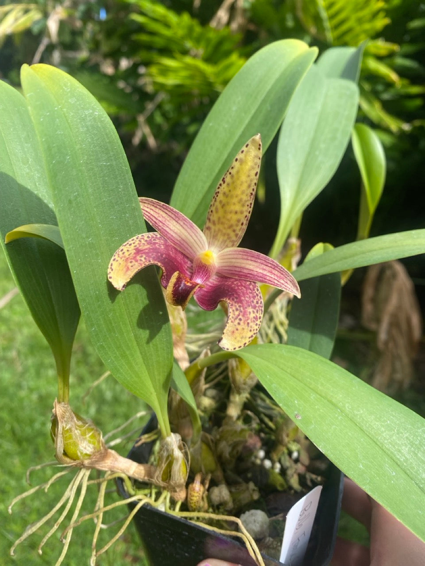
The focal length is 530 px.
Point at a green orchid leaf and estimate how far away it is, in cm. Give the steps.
Location: (100, 231)
Edge pixels: (52, 67), (163, 432)
Size in pixels = sqrt((163 - 52)^2 + (432 - 67)^2) = 382 px
True size ≈ 15.2 cm
Depth = focal length * true size / size in pixels = 530 * 15.2 / 382 = 21.1 cm
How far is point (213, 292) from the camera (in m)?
0.233
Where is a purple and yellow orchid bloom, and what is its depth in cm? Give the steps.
Location: (210, 252)
Edge pixels: (225, 349), (245, 143)
Size in pixels = sqrt((245 - 225)^2 + (349 - 143)^2) = 207 px
True size ≈ 8.8 cm
Depth = focal length * true size / size in pixels = 530 * 8.8 / 207 = 22.5 cm
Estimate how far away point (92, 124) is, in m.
0.212
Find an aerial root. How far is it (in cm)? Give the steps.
Location: (52, 513)
Edge pixels: (10, 555), (83, 471)
Size in pixels = sqrt((83 - 10)^2 + (555 - 471)^2) = 111 px
True size ≈ 5.0 cm
Depth = focal length * true size / size in pixels = 530 * 5.0 / 111 = 23.9 cm
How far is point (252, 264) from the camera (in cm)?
22.7
